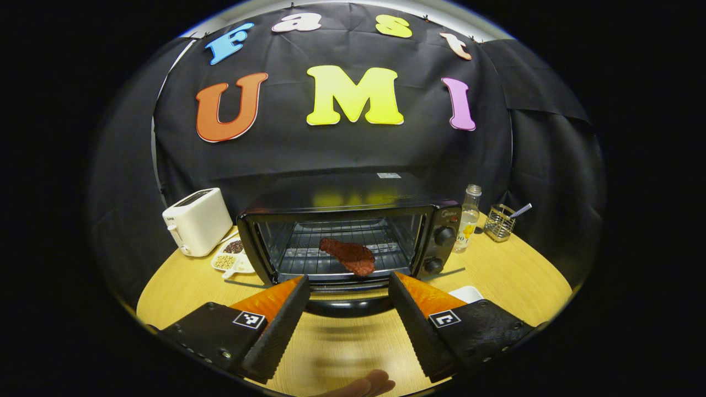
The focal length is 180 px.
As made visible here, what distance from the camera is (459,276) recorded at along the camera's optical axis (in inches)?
11.21

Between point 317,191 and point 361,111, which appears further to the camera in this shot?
point 361,111

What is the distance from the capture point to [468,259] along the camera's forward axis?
0.327 metres

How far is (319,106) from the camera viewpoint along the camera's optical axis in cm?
47.3

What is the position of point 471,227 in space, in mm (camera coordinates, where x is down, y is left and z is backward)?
(64, -264, -315)

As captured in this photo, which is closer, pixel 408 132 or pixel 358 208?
pixel 358 208

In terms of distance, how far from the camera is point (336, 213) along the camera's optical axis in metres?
0.204

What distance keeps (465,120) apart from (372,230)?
61.6 cm

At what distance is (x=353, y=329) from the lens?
203 mm

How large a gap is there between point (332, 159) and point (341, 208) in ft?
1.169

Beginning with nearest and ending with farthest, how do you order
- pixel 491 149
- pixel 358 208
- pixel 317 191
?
1. pixel 358 208
2. pixel 317 191
3. pixel 491 149

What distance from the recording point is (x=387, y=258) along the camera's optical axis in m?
0.307

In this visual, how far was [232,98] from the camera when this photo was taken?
0.406m

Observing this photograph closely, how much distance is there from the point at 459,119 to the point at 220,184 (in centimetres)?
92.6

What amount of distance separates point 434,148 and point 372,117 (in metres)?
0.257

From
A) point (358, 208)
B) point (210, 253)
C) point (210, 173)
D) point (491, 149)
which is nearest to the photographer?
point (358, 208)

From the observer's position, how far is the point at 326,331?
19.8 centimetres

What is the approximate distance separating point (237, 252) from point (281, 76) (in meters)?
0.631

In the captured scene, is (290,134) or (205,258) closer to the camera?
(205,258)

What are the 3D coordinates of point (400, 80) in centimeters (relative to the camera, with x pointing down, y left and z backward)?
(-49.9, -18.0, -47.9)

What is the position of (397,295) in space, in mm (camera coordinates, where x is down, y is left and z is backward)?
(82, -36, -115)

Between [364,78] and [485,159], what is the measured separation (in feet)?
2.045

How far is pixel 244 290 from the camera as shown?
0.261 metres
